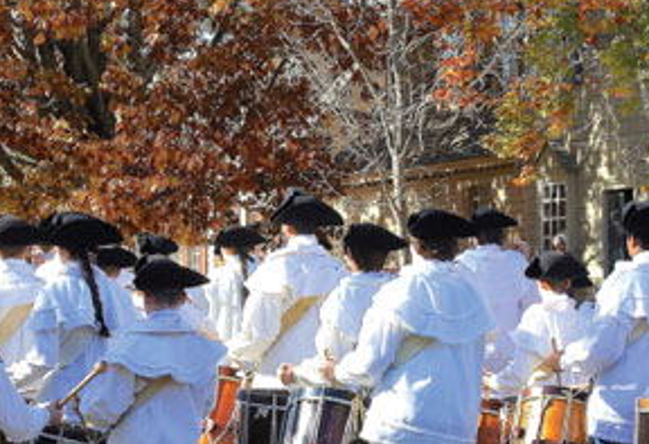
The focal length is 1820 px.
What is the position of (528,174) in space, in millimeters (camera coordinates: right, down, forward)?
(2862, -662, 25938)

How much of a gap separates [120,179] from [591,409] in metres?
10.0

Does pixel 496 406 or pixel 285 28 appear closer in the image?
pixel 496 406

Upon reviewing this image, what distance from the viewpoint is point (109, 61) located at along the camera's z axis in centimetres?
2127

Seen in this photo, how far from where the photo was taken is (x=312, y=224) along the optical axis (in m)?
12.2

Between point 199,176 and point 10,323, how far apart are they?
8652 mm

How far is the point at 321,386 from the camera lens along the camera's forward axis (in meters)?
10.4

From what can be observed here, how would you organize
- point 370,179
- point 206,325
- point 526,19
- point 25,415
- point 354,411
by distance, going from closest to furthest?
point 25,415 < point 354,411 < point 206,325 < point 526,19 < point 370,179

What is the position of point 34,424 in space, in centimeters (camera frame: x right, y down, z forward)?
(-132, 92, 821)

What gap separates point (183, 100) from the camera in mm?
20748

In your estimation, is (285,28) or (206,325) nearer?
(206,325)

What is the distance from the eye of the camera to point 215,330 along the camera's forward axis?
1632cm

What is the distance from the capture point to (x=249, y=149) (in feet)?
68.8

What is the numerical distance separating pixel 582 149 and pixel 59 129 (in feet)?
50.3

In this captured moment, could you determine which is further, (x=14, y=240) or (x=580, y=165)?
(x=580, y=165)

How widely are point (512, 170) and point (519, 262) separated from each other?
21596mm

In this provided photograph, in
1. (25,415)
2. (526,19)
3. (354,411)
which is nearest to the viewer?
(25,415)

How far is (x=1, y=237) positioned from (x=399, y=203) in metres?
10.9

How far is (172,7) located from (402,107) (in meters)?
4.13

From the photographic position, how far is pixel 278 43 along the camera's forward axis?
21.7 metres

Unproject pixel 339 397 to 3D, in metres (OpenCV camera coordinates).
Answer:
(0.08, 0.99, 10.27)

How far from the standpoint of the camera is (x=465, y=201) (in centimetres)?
3738

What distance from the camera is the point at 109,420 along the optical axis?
941 cm
